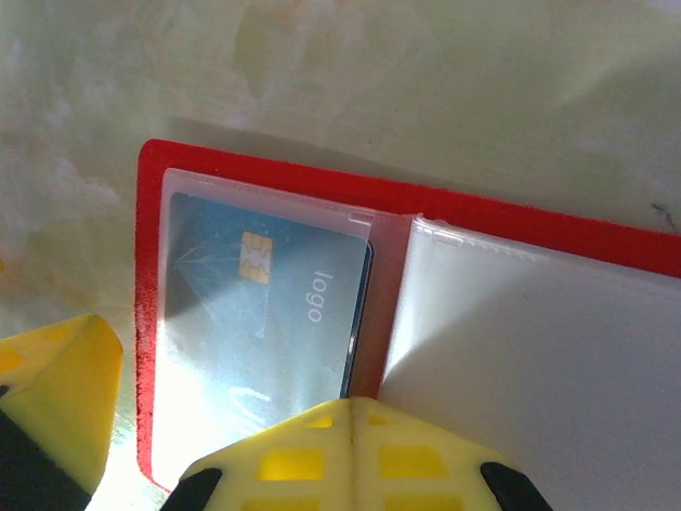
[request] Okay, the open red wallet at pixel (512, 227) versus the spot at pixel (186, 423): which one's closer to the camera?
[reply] The open red wallet at pixel (512, 227), I think.
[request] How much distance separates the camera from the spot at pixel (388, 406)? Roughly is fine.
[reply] The spot at pixel (388, 406) sits about 85 mm away.
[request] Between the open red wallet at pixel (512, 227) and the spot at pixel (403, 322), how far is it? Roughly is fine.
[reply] Around 27 mm, point to point.
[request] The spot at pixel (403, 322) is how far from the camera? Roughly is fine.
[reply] It's about 84 mm away.
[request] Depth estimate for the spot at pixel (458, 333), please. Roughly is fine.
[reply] It's 80 mm away.
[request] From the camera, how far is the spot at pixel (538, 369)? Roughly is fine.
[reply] It's about 75 mm away.
